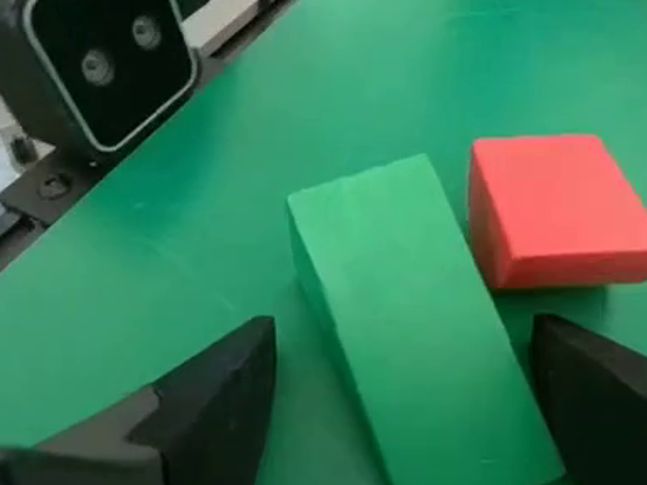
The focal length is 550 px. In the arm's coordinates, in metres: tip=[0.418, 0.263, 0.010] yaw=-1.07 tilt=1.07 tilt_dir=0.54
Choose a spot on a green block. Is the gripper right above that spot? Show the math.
Green block: pixel (417, 342)
Going straight down, the gripper lands at: (399, 335)
Gap right in the image ≈ 0.002 m
Gap up in the image ≈ -0.008 m
Image right, in the arm's axes = (cos(yaw), sin(yaw)) = (cos(-1.07), sin(-1.07)) = (0.480, -0.877)
Image up, in the arm's axes = (-sin(yaw), cos(yaw)) = (0.877, 0.480)
Move = gap right × image right + gap up × image up = 0.002 × (0.480, -0.877) + (-0.008) × (0.877, 0.480) = (-0.006, -0.006) m
Goal = tip + move = (0.418, 0.263) + (-0.006, -0.006) = (0.412, 0.257) m
Distance to move = √((-0.006)² + (-0.006)²) = 0.008 m
Lined up (within 0.02 m)? 0.008 < 0.02, so yes
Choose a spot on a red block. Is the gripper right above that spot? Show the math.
Red block: pixel (560, 213)
Going straight down, the gripper lands at: (399, 335)
Gap right in the image ≈ 0.031 m
Gap up in the image ≈ 0.015 m
Image right, in the arm's axes = (cos(yaw), sin(yaw)) = (cos(-1.07), sin(-1.07)) = (0.480, -0.877)
Image up, in the arm's axes = (-sin(yaw), cos(yaw)) = (0.877, 0.480)
Move = gap right × image right + gap up × image up = 0.031 × (0.480, -0.877) + 0.015 × (0.877, 0.480) = (0.028, -0.020) m
Goal = tip + move = (0.418, 0.263) + (0.028, -0.020) = (0.446, 0.243) m
Distance to move = √(0.028² + (-0.020)²) = 0.034 m
Lined up (within 0.02 m)? 0.034 ≥ 0.02, so no
